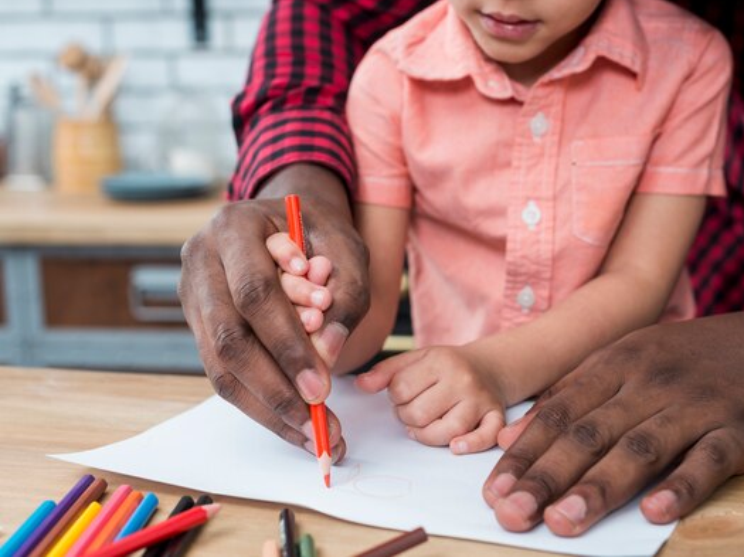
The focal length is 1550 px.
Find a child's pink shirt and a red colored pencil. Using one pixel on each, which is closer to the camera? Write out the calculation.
Child's pink shirt: at (532, 155), depth: about 117.3 cm
Red colored pencil: at (313, 408), depth: about 90.4 cm
Depths: 90.4 < 117.3
Closer to the camera: red colored pencil
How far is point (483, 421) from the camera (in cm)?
96.3
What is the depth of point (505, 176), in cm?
118.9
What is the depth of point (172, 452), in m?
0.92
